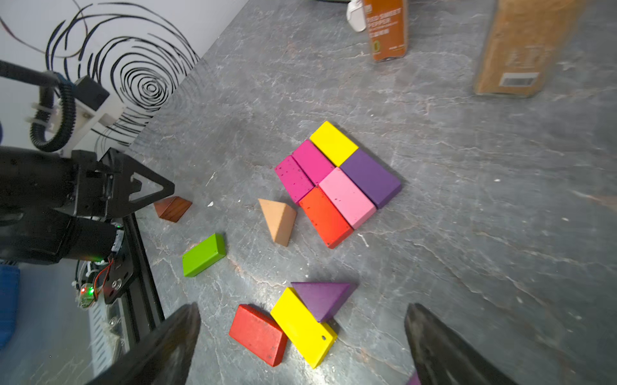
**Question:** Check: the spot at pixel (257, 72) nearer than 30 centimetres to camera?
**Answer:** Nope

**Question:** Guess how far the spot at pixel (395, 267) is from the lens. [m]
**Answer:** About 0.195 metres

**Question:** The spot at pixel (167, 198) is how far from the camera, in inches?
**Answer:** About 13.1 inches

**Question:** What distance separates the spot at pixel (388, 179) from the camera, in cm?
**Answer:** About 21.2 centimetres

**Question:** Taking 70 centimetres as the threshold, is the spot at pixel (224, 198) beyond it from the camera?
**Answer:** Nope

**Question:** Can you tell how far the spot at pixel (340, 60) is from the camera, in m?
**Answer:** About 0.321 metres

